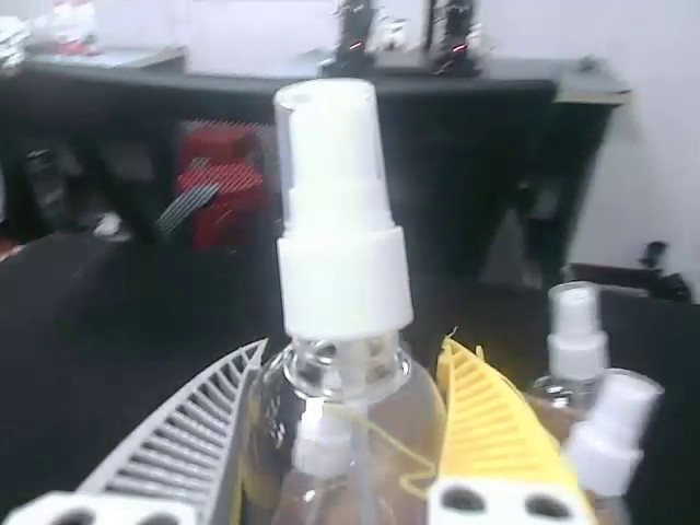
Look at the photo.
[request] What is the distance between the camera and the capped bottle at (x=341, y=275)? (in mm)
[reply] 89 mm
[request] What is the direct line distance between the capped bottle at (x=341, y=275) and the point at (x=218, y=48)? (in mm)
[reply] 2131 mm
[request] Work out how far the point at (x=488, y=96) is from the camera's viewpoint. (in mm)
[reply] 378 mm
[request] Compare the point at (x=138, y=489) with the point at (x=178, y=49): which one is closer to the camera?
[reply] the point at (x=138, y=489)
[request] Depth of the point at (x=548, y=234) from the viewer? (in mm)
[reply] 1700 mm
